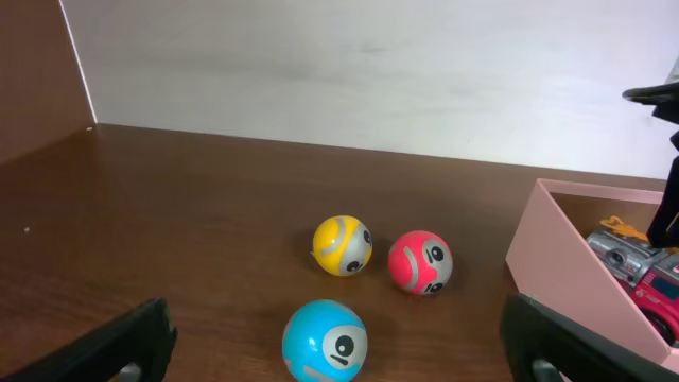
**Question:** Vertical misalignment, gripper frame, to the blue ball seen at (x=324, y=334): how much and which way in cm?
**Answer:** down 10.8 centimetres

**Question:** Looking at the image, is the blue ball seen at (x=324, y=334) situated on the gripper's left or right?
**Answer:** left

**Question:** How far is the yellow ball seen at (x=343, y=239) beyond where the jaws currently end, along the gripper axis in cm?
**Answer:** approx. 19.8 centimetres

**Question:** How far apart sideways are the gripper tips and the yellow ball seen at (x=343, y=239), and in what direction in cm?
**Answer:** right 0.2 centimetres

